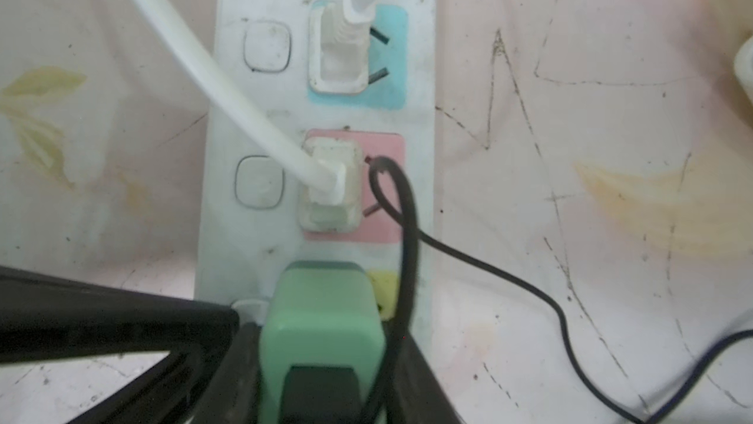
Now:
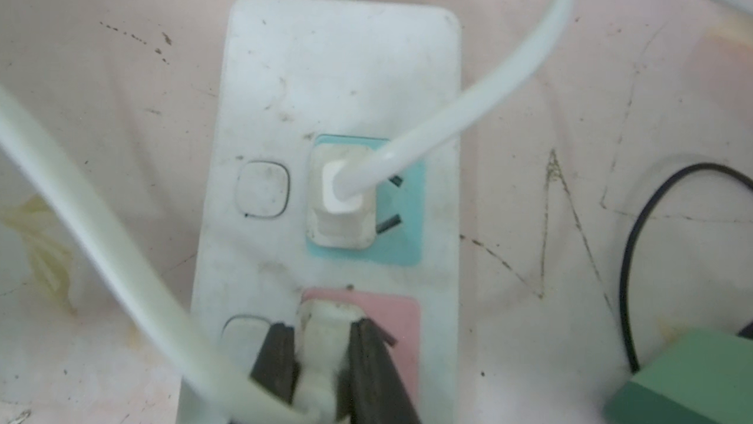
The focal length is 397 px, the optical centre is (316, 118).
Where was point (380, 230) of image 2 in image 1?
[371, 80]
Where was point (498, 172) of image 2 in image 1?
[454, 49]
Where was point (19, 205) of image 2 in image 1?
[1, 89]
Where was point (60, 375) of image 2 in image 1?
[64, 243]
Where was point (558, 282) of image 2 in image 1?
[501, 137]
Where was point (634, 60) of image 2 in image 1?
out of view
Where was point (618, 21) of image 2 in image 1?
out of view
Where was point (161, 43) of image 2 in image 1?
out of view
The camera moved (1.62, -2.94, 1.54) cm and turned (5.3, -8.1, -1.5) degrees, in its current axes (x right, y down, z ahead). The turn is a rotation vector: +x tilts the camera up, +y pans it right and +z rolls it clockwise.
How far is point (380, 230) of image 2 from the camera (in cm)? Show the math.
In image 1: (371, 80)
Lens distortion: small, but non-square pixels can throw off triangulation
Estimated depth ≈ 11.7 cm
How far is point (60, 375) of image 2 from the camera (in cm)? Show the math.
In image 1: (64, 243)
Lens distortion: small, but non-square pixels can throw off triangulation
Estimated depth ≈ 13.9 cm
